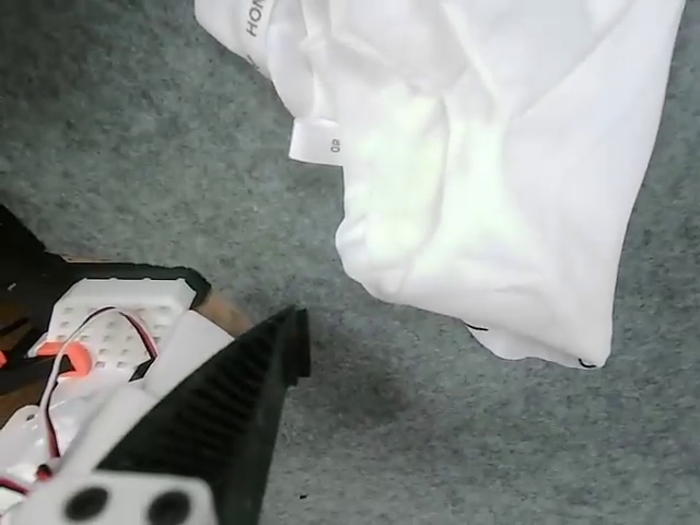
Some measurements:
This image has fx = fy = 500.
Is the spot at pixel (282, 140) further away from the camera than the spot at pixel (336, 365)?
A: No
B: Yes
A
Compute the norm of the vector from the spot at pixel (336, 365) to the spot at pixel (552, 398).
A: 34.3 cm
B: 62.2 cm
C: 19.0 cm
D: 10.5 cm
D
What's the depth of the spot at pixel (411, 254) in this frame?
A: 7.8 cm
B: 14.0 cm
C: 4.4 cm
B
